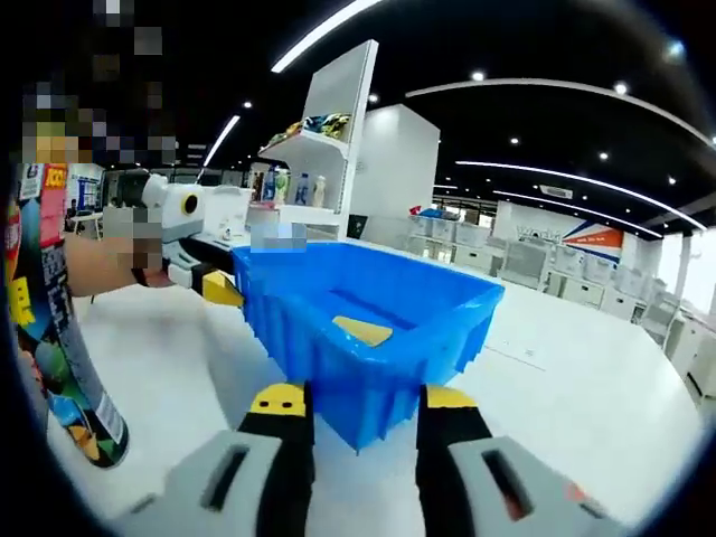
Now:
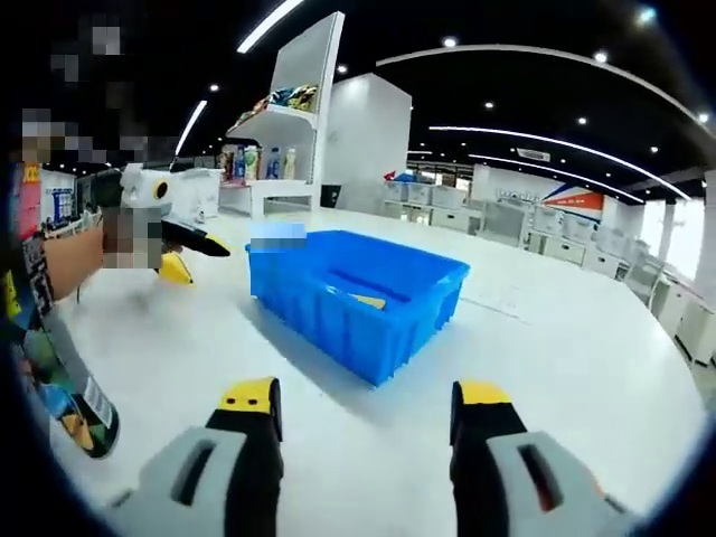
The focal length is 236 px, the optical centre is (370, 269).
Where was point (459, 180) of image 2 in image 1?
[482, 217]
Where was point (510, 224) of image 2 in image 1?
[531, 264]
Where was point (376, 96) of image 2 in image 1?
[405, 128]
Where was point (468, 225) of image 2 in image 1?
[490, 264]
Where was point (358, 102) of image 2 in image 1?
[388, 132]
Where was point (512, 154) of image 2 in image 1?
[535, 191]
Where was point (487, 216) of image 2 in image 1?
[509, 255]
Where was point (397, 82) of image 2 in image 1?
[426, 114]
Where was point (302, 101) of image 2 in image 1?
[335, 129]
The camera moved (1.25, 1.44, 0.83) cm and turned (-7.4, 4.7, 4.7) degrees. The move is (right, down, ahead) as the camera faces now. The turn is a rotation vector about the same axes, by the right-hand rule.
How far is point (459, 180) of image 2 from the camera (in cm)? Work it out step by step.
Match in image 1: (482, 217)
Lens distortion: too large to triangulate
Estimated depth ≈ 512.7 cm
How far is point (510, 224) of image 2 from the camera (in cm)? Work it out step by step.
Match in image 1: (531, 264)
Lens distortion: too large to triangulate
Estimated depth ≈ 184.0 cm
